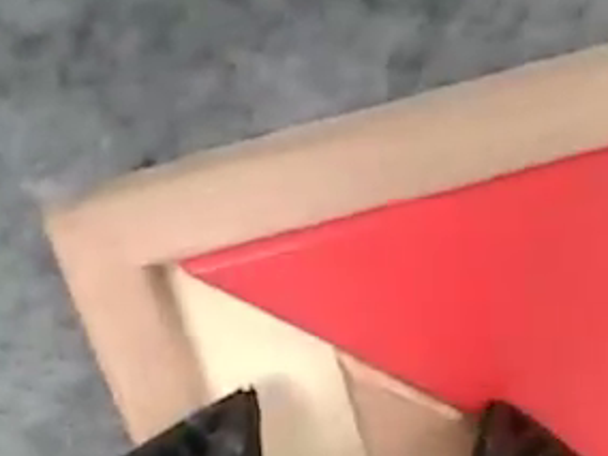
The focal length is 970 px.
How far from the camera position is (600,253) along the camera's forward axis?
119mm

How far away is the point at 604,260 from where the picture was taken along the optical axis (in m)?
0.120

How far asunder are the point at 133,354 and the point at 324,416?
29 millimetres

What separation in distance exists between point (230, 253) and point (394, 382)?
3.0 centimetres

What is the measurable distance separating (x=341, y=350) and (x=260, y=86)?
0.035 m

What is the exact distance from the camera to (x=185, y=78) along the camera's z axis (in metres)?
0.113

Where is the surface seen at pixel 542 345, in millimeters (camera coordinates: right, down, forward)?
(31, 15, 125)

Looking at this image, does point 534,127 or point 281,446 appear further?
point 281,446

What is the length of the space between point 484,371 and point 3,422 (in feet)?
0.211

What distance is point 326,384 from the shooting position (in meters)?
0.130

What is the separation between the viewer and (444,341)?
0.123 metres

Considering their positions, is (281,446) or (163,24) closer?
(163,24)

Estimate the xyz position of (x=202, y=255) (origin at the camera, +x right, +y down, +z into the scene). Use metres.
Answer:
(-0.012, 0.003, 0.116)

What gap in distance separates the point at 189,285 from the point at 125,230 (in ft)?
0.044

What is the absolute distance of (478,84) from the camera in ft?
0.376

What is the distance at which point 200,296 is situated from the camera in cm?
12.3

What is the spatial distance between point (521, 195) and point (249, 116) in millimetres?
34

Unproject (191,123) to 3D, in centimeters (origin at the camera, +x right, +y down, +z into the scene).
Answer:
(-1.3, -1.2, 11.5)

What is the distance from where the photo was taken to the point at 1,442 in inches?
5.17

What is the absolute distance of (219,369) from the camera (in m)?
0.128
